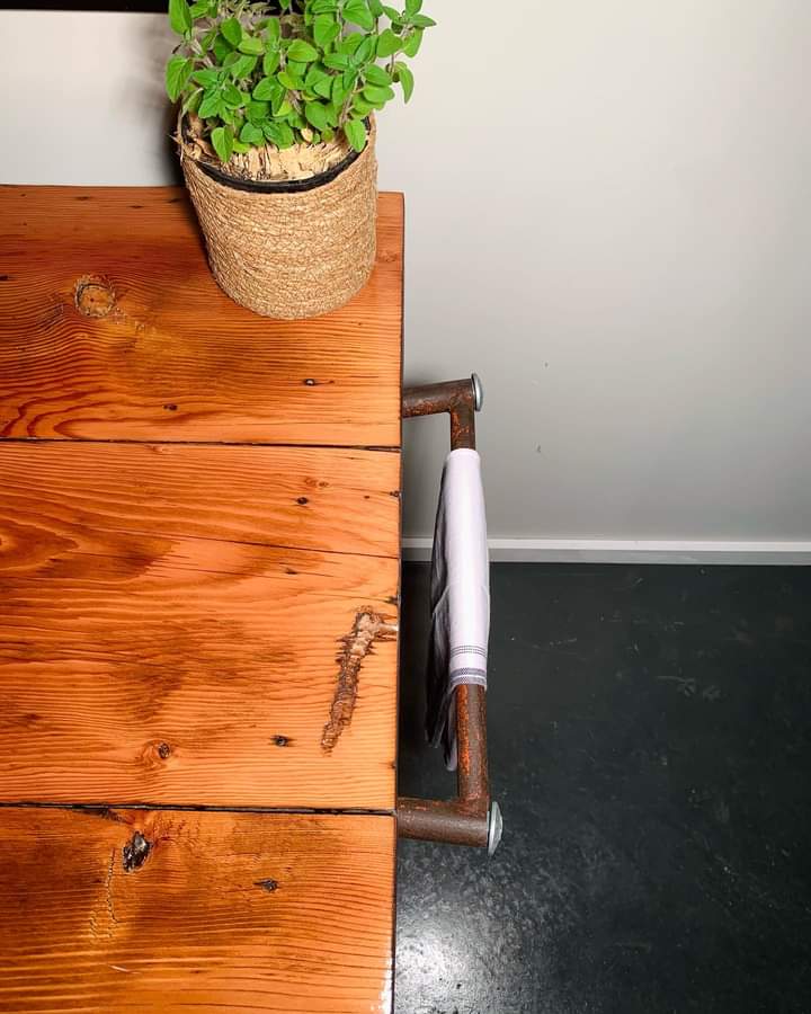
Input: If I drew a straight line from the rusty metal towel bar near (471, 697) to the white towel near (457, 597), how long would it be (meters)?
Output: 0.088 m
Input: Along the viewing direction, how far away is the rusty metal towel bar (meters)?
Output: 0.955 m
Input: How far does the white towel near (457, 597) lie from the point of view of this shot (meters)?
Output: 1.002 m
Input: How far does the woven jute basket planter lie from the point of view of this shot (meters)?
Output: 0.950 m
